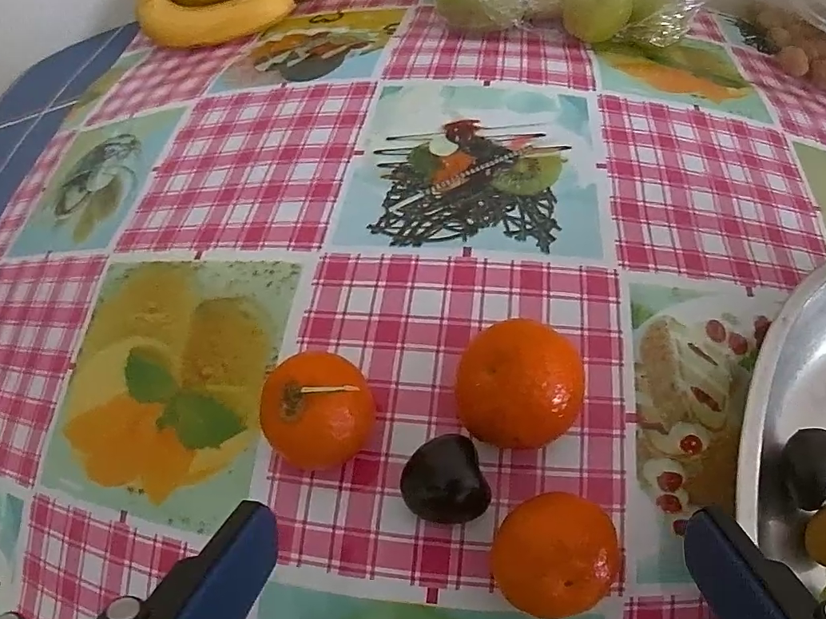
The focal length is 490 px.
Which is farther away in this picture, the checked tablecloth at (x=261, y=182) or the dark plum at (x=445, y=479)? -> checked tablecloth
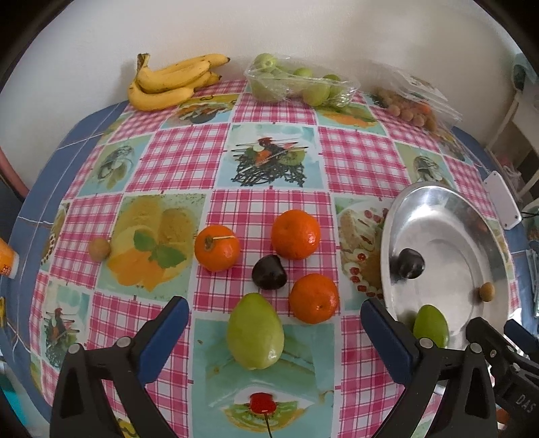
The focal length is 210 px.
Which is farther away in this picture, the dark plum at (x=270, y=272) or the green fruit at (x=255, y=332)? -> dark plum
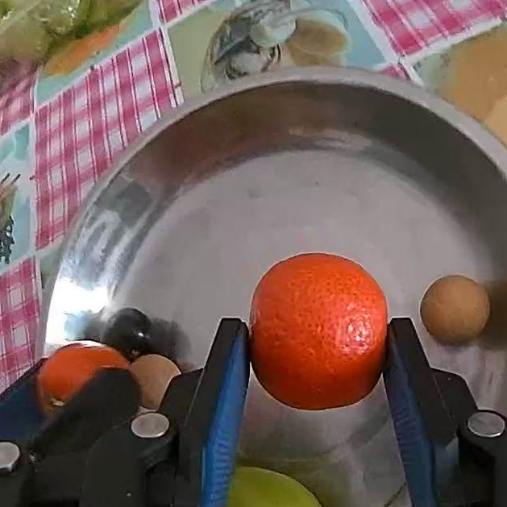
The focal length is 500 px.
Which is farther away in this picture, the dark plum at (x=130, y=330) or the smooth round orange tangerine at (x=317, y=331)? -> dark plum
